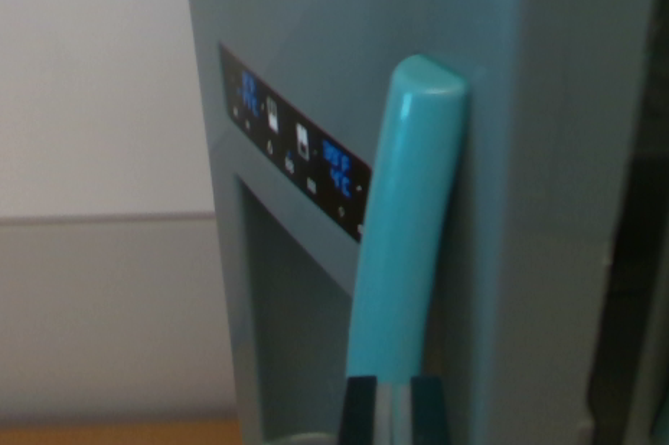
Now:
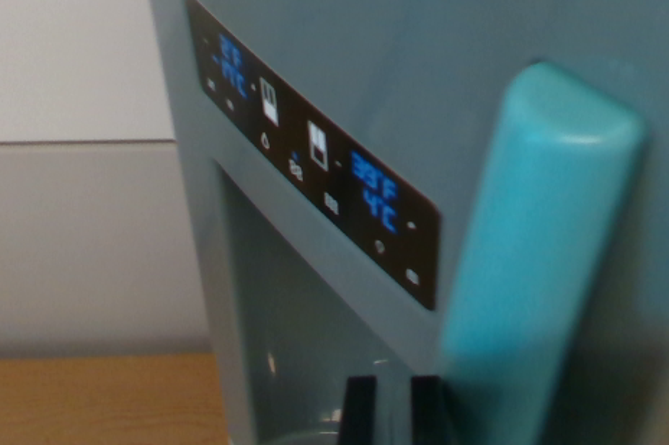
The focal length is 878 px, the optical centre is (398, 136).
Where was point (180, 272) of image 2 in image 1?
[190, 343]
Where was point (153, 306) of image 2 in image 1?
[164, 376]
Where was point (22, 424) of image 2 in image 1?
out of view
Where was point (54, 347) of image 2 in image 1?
[73, 419]
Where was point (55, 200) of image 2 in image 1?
[83, 276]
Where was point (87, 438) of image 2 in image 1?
out of view
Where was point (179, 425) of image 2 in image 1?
out of view
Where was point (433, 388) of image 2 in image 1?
on the gripper
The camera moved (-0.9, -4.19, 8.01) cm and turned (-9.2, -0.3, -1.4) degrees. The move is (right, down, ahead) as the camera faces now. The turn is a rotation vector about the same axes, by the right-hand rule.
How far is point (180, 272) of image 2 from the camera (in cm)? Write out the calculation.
Same point in image 1: (190, 343)
Lens distortion: small
With the camera's turn undone = (190, 343) rotated by (9.2, 0.3, 1.4) degrees = (197, 193)
Shift in y = 193 - 272 = -79 px
Pixels from centre = 193 - 136 = 57 px
Depth = (focal length × move down - pixels from centre × move ahead) / shift = (878 × (-4.19) - 57 × 8.01) / (-79) = (-3678.82 - 456.57) / (-79) = -4135.39 / (-79) = 52.3 cm
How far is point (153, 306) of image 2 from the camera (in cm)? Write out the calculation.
Same point in image 1: (164, 376)
Lens distortion: small
With the camera's turn undone = (164, 376) rotated by (9.2, 0.3, 1.4) degrees = (172, 224)
Shift in y = 224 - 306 = -82 px
Pixels from centre = 224 - 136 = 88 px
Depth = (focal length × move down - pixels from centre × move ahead) / shift = (878 × (-4.19) - 88 × 8.01) / (-82) = (-3678.82 - 704.88) / (-82) = -4383.7 / (-82) = 53.5 cm
